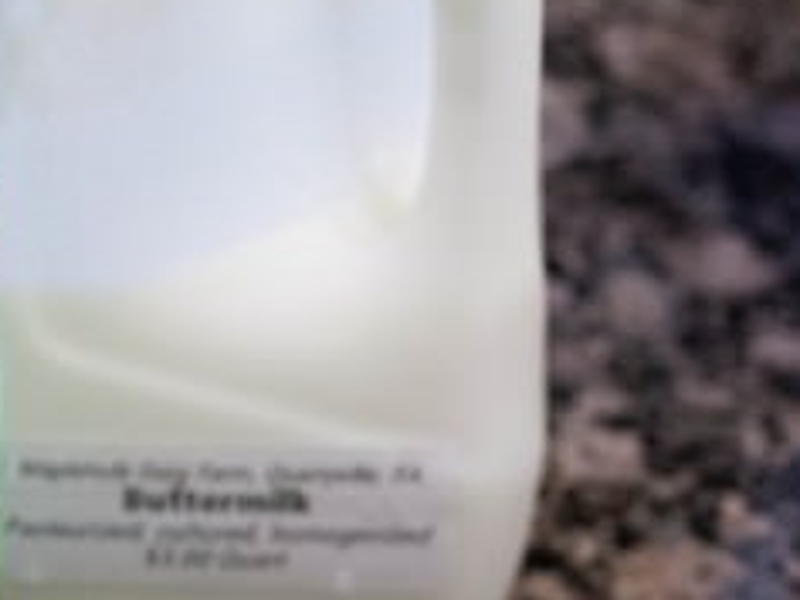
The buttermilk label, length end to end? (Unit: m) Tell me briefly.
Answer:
Probably 0.067 m.
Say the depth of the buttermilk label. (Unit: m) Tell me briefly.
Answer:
Approximately 0.795 m.
